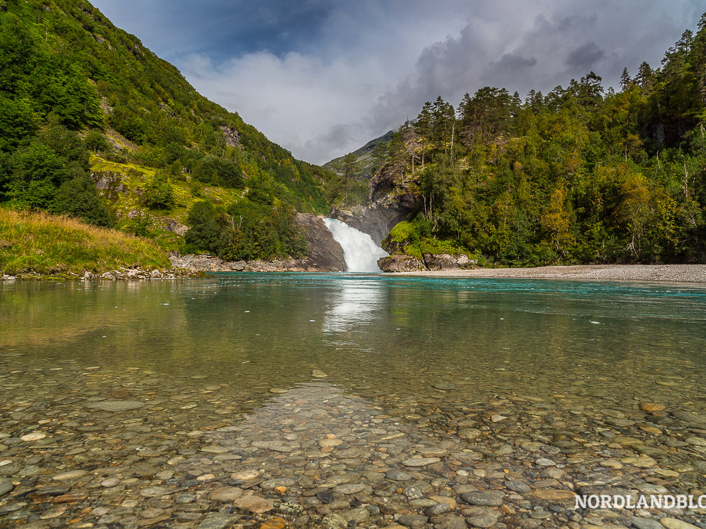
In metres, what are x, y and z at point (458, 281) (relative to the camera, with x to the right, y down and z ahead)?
(10.46, 1.68, 34.63)

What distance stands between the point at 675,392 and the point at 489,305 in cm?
927

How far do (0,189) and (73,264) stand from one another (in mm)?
36951

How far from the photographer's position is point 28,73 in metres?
71.0

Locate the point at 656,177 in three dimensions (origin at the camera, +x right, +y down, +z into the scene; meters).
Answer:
(43.30, -12.41, 50.60)

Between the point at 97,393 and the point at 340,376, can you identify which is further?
the point at 340,376

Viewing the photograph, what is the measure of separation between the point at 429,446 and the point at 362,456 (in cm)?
51

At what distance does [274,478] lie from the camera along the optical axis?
206 centimetres

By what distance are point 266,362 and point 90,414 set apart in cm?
216

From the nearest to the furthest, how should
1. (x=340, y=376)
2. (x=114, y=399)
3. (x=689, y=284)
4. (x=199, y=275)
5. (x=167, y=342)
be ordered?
(x=114, y=399) < (x=340, y=376) < (x=167, y=342) < (x=689, y=284) < (x=199, y=275)

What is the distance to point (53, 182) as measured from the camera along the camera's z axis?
5183 cm

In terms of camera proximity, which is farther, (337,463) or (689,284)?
(689,284)

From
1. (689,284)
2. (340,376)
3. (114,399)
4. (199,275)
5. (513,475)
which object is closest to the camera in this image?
(513,475)

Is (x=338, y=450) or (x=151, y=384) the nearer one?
(x=338, y=450)

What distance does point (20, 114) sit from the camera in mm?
55920

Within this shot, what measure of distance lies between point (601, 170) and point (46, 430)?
66657mm

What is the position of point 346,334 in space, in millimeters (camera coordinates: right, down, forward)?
(-132, 1412, 6971)

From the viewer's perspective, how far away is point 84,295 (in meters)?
13.2

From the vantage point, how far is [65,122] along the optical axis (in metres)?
73.0

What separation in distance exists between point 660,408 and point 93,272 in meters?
29.9

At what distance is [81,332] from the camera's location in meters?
6.47

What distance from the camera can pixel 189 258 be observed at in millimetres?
68369

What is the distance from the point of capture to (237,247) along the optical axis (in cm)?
7531
